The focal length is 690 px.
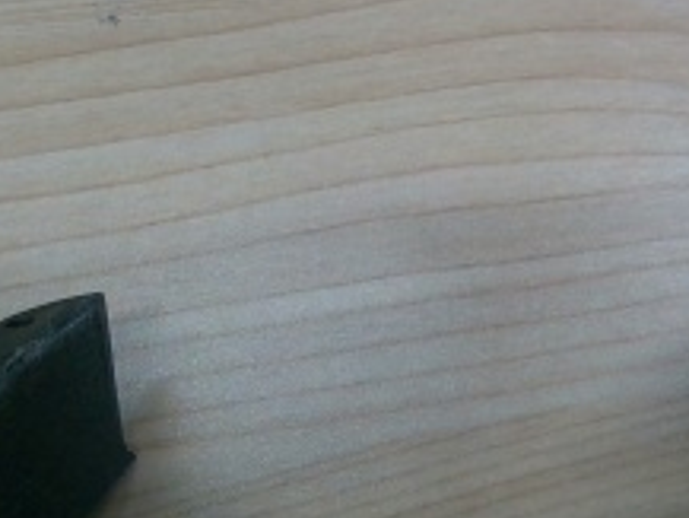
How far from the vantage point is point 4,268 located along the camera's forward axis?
112 mm

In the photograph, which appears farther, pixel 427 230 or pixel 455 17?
pixel 455 17

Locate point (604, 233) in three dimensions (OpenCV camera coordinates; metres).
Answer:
(0.042, -0.004, 0.110)

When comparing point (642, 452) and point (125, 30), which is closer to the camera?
point (642, 452)

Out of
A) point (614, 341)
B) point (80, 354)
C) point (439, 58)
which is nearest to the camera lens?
point (80, 354)

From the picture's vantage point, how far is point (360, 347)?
10.3 centimetres

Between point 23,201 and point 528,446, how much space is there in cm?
9.0

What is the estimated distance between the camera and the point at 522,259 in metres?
0.108

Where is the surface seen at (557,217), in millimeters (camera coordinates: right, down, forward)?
(35, -7, 112)

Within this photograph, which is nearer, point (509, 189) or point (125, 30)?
point (509, 189)

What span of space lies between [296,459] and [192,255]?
0.037m

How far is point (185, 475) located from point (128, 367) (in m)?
0.019

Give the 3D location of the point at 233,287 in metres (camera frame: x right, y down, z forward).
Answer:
(-0.017, 0.005, 0.109)

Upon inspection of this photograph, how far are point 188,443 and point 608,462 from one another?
0.059 m

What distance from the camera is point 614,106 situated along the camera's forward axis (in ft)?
0.400

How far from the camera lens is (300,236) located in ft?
0.368

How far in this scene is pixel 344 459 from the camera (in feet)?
0.311

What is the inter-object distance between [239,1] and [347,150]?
4.2cm

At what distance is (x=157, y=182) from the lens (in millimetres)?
118

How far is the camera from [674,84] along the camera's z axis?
124 millimetres

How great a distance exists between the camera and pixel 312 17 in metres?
0.135

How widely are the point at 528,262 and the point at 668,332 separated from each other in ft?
0.077

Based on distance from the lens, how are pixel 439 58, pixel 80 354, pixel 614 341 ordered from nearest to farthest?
pixel 80 354
pixel 614 341
pixel 439 58
